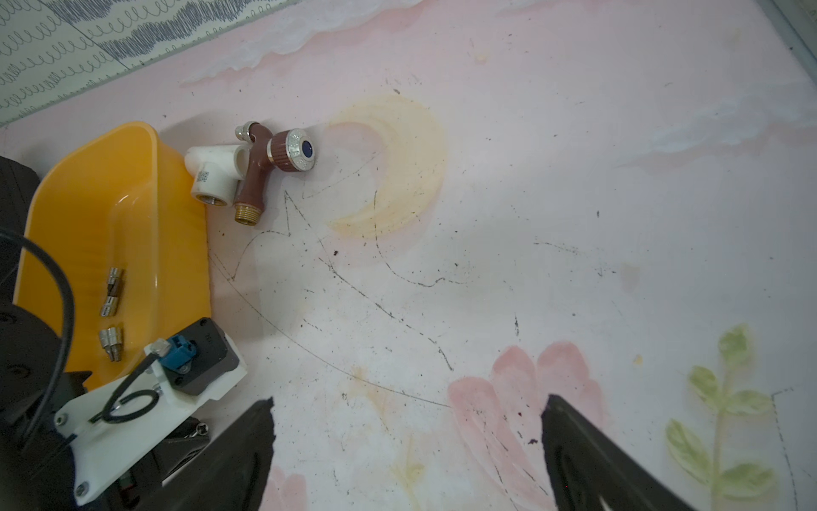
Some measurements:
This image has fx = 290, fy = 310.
Project the fingertip-to-white pipe fitting vector onto the approach axis: how long is it? Answer: Approx. 9.2 inches.
Please estimate how far the yellow box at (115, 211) lies ahead of the gripper tips along its pointing axis. Answer: That'd be 10.5 inches.
What left/right and up/down correction puts the white pipe fitting dead ahead of the jaws? Answer: The move is 7.7 inches left and 1.2 inches up.
Left or right: which way must the jaws travel to line up with the yellow box? Answer: left
